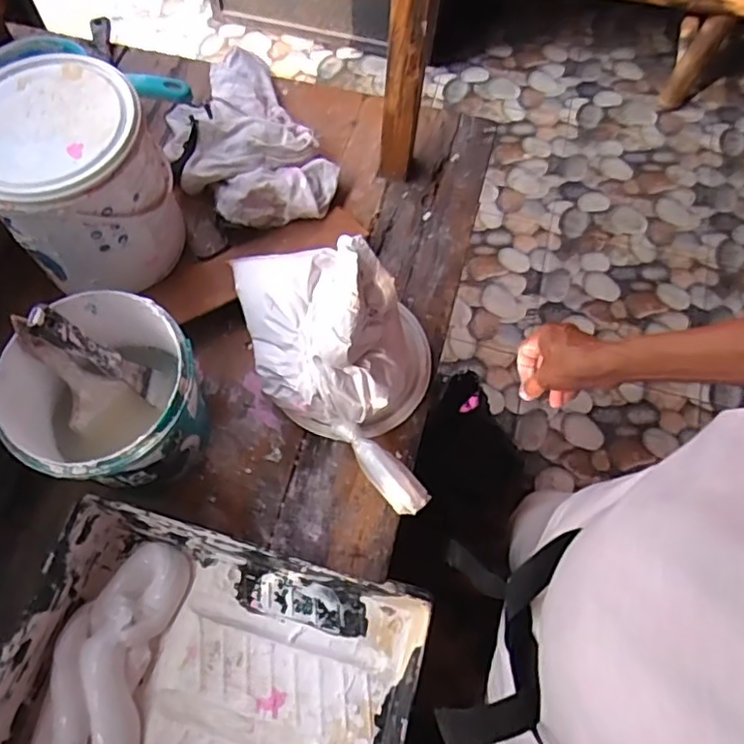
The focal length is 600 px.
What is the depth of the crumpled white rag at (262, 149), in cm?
79.1
